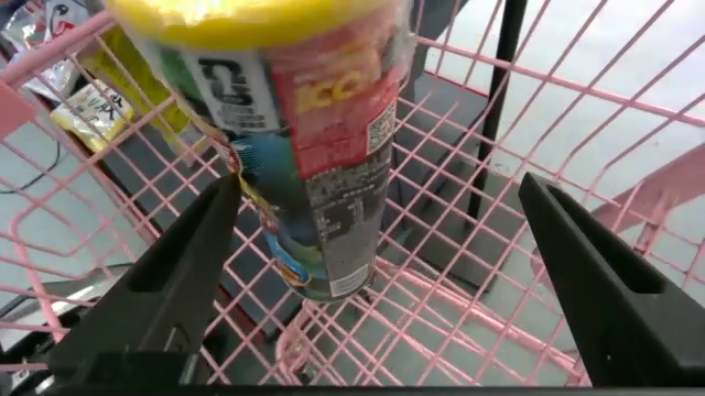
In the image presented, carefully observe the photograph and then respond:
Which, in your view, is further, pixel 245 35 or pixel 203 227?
pixel 203 227

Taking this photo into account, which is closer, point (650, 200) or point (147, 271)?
point (147, 271)

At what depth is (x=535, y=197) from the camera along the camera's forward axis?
4.44 inches

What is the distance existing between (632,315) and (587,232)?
0.094 ft

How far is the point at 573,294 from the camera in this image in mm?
92

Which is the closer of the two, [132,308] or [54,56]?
[132,308]

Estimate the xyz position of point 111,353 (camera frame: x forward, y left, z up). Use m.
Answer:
(0.062, 0.042, -0.027)

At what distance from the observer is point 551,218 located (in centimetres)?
10.3

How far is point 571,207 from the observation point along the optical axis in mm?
102

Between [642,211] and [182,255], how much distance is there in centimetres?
35.4

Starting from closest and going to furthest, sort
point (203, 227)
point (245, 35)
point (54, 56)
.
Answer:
1. point (245, 35)
2. point (203, 227)
3. point (54, 56)

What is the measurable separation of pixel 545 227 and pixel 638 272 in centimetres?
2.7

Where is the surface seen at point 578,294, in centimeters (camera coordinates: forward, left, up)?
(9.0, -5.6, -2.4)

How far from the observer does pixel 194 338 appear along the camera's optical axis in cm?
8.6

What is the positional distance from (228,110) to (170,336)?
0.170 ft

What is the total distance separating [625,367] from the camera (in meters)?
0.073

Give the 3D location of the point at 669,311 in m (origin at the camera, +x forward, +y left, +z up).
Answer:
(0.070, -0.062, -0.023)

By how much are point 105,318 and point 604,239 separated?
11.4 cm

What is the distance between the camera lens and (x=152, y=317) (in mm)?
70

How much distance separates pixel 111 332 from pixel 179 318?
0.014 meters

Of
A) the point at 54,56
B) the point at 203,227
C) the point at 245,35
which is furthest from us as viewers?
the point at 54,56

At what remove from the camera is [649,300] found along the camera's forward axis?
7.3cm

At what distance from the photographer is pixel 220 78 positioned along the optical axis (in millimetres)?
78
